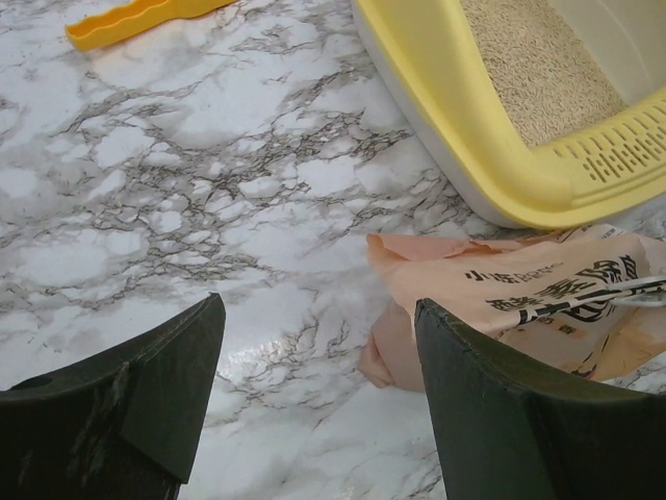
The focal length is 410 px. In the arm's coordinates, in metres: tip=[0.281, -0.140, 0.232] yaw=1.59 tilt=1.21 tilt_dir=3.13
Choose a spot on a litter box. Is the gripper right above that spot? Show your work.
Litter box: pixel (552, 145)
Spot straight below the gripper: (313, 360)
Offset right in the image ≈ 0.194 m
Offset up in the image ≈ 0.162 m
Image right, in the arm's axes = (cos(yaw), sin(yaw)) = (cos(1.59), sin(1.59)) = (-0.019, 1.000)
Image up, in the arm's axes = (-sin(yaw), cos(yaw)) = (-1.000, -0.019)
Move = offset right · image right + offset up · image up = 0.194 · (-0.019, 1.000) + 0.162 · (-1.000, -0.019) = (-0.166, 0.191) m
Target = tip + move = (0.281, -0.140) + (-0.166, 0.191) = (0.115, 0.051) m
Length of the move = √((-0.166)² + 0.191²) = 0.253 m
Lined up (within 0.02 m)? 0.253 ≥ 0.02, so no
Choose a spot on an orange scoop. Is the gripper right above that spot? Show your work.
Orange scoop: pixel (102, 30)
Spot straight below the gripper: (313, 360)
Offset right in the image ≈ -0.219 m
Offset up in the image ≈ 0.323 m
Image right, in the arm's axes = (cos(yaw), sin(yaw)) = (cos(1.59), sin(1.59)) = (-0.019, 1.000)
Image up, in the arm's axes = (-sin(yaw), cos(yaw)) = (-1.000, -0.019)
Move = offset right · image right + offset up · image up = -0.219 · (-0.019, 1.000) + 0.323 · (-1.000, -0.019) = (-0.319, -0.225) m
Target = tip + move = (0.281, -0.140) + (-0.319, -0.225) = (-0.038, -0.365) m
Length of the move = √((-0.319)² + (-0.225)²) = 0.390 m
Lined up (within 0.02 m)? 0.390 ≥ 0.02, so no
